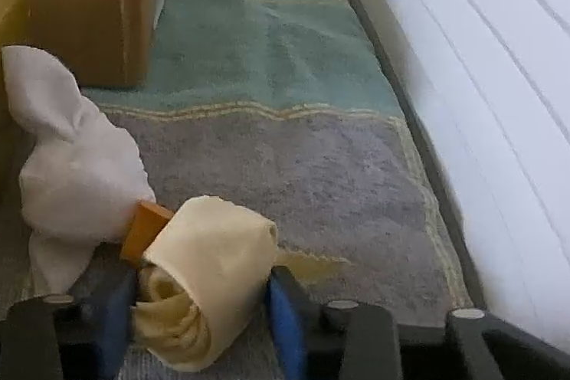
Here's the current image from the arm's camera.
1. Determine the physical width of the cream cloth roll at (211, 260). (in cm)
Around 3.1 cm across.
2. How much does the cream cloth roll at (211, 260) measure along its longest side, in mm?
44 mm or so.
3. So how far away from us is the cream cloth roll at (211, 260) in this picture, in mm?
That's 136 mm.
